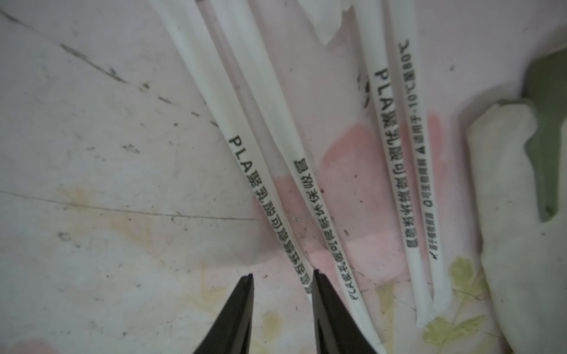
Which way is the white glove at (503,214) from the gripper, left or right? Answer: That's right.
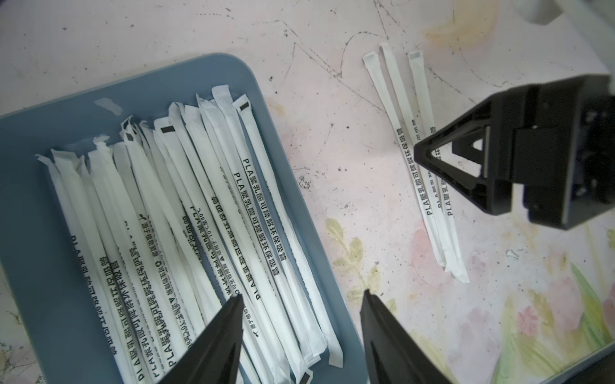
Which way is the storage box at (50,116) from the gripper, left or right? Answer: That's left.
